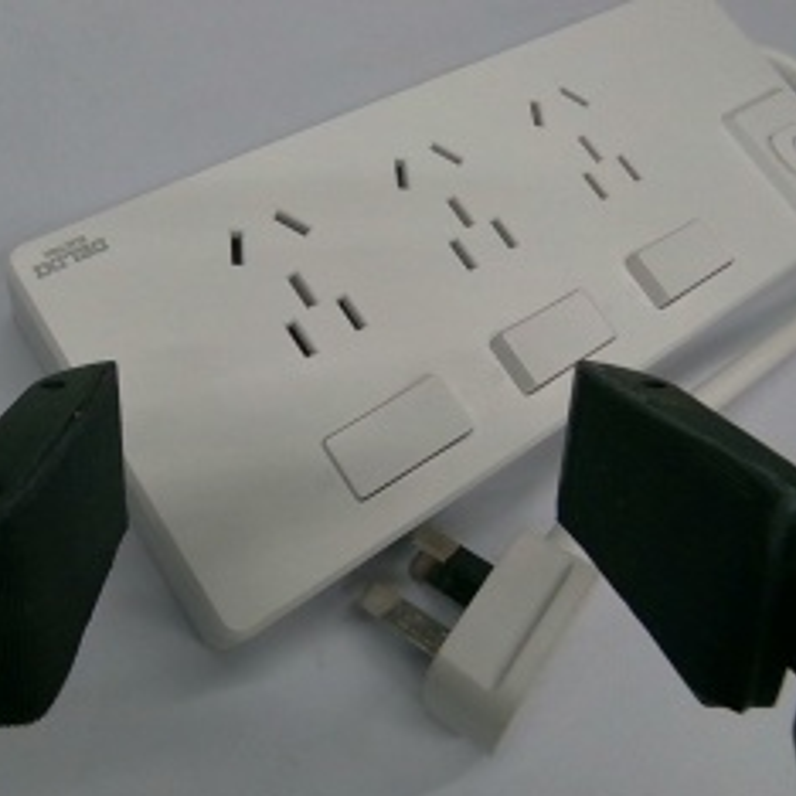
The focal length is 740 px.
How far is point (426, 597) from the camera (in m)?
0.158
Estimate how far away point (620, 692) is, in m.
0.160
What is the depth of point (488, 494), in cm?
16.8
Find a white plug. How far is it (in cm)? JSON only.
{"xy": [488, 641], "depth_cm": 12.6}
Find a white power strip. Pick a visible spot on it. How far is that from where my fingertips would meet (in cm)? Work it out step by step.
Where the fingertips would meet: pixel (362, 421), depth ~ 11.2 cm
White power strip: pixel (426, 270), depth ~ 15.8 cm
Forward = object depth - fingertip depth = 15.8 - 11.2 = 4.6 cm
Right of the fingertips ~ 1.8 cm
Down from the fingertips ~ -3.1 cm
Straight-line distance = sqrt(forward**2 + right**2 + down**2) = sqrt(4.6**2 + 1.8**2 + (-3.1)**2) = 5.8 cm
